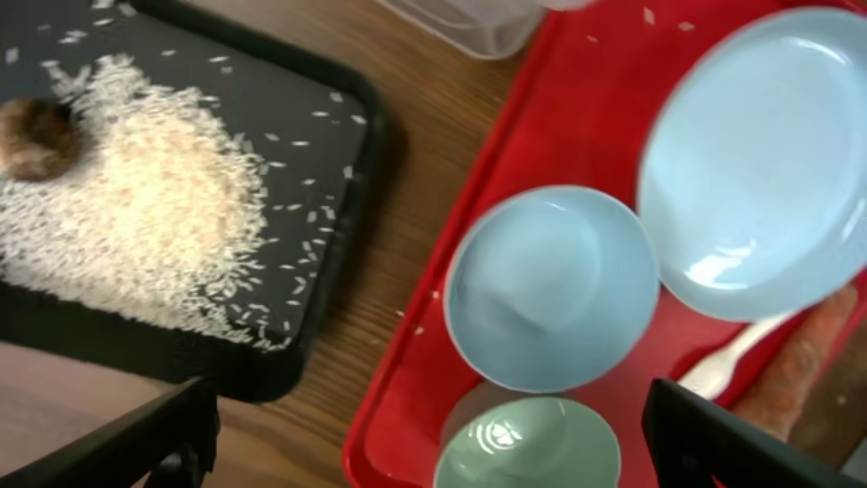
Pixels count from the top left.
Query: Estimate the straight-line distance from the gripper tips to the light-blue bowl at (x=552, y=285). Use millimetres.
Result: ~205 mm
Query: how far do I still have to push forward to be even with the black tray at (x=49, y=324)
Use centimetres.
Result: ~12.7 cm
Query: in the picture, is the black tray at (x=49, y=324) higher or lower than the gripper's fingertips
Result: higher
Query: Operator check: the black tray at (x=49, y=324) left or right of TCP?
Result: left
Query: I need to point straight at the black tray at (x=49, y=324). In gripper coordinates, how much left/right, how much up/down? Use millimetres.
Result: left: 214 mm; down: 74 mm
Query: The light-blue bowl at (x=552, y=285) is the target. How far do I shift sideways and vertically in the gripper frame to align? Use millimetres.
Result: right: 76 mm; down: 76 mm
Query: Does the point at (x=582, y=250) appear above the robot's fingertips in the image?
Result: yes
